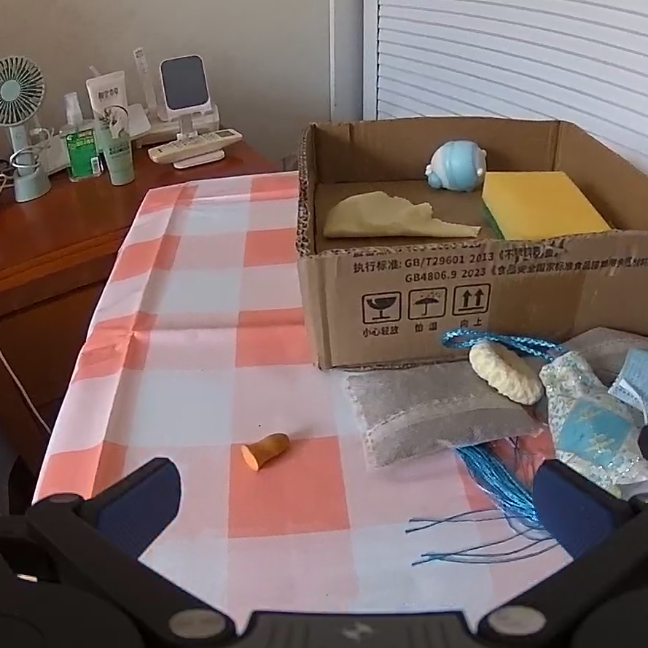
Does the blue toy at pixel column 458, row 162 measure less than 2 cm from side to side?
No.

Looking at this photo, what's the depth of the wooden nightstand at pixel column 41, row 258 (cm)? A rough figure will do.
53 cm.

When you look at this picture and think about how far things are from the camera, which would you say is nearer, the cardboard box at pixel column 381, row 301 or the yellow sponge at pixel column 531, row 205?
The cardboard box.

